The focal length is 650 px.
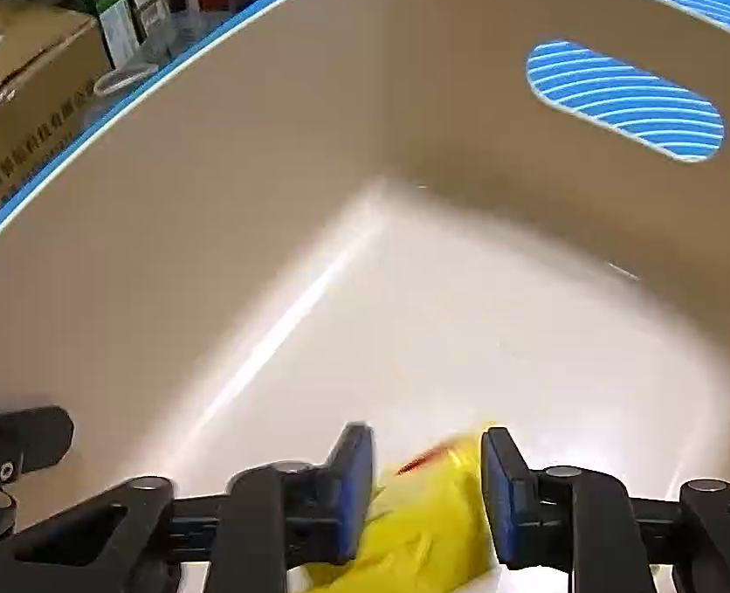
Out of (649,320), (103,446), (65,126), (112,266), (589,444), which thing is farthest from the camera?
(65,126)

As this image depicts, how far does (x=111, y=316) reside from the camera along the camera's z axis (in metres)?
0.19

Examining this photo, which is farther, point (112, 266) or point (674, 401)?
point (674, 401)

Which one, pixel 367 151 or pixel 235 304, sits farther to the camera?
pixel 367 151

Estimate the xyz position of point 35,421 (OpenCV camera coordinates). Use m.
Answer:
(-0.095, 0.035, 0.168)

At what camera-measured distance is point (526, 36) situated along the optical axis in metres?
0.23

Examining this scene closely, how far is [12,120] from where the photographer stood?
2.569ft

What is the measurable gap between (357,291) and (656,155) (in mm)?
133

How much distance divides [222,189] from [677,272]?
184 millimetres

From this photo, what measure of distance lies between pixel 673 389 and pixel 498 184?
116 millimetres

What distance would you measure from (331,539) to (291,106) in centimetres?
16.7

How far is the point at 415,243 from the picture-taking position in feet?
0.93

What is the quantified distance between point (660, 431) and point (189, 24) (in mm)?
920

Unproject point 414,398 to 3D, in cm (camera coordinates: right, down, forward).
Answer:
(1.8, 3.8, 24.3)

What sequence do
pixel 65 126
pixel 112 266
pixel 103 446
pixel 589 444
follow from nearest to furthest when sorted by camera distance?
pixel 112 266, pixel 103 446, pixel 589 444, pixel 65 126

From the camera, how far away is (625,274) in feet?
0.87

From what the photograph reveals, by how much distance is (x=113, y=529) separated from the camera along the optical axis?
0.09 meters

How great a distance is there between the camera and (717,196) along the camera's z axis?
22.1 cm

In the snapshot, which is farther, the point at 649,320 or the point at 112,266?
the point at 649,320

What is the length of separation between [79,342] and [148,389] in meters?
0.04

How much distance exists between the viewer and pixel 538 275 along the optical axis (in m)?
0.27

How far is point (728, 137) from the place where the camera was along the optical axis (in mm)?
205

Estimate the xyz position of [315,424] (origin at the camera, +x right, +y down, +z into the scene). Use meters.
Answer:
(-0.019, 0.047, 0.239)
